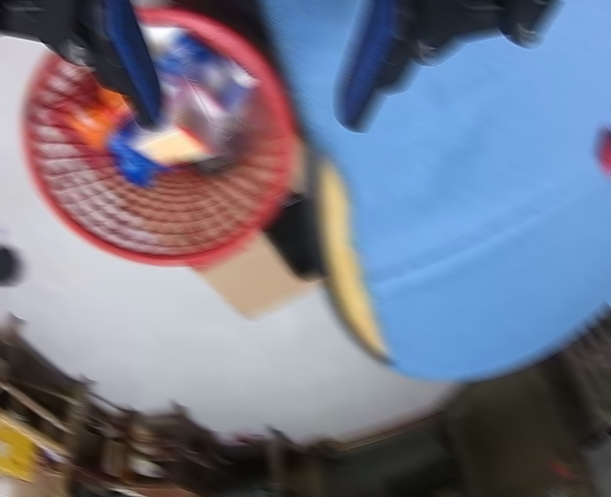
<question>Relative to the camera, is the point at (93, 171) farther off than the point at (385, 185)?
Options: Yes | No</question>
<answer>Yes</answer>
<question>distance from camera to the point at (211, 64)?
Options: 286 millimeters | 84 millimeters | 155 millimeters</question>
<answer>286 millimeters</answer>
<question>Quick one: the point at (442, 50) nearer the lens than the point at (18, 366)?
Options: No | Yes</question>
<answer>Yes</answer>
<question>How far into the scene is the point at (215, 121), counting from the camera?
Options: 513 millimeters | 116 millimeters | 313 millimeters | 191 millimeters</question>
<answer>313 millimeters</answer>
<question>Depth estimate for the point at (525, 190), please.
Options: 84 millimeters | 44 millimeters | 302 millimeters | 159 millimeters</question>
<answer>302 millimeters</answer>
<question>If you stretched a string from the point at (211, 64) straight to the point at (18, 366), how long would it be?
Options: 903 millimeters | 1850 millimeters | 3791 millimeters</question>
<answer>1850 millimeters</answer>
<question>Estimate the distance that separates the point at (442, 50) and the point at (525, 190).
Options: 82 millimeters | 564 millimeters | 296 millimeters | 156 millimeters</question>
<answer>296 millimeters</answer>
